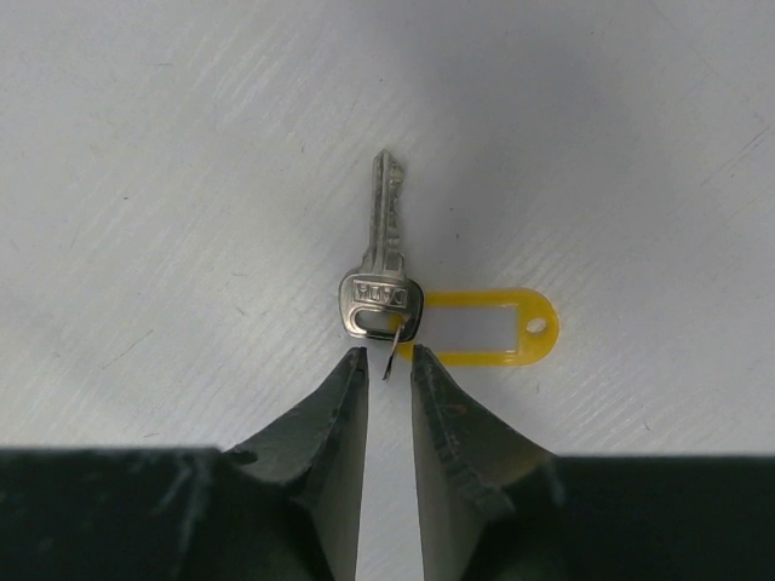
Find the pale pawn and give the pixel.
I can't see the pale pawn here.
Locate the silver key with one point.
(382, 260)
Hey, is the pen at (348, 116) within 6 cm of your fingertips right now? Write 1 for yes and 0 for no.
I can't tell, because I don't see any pen.
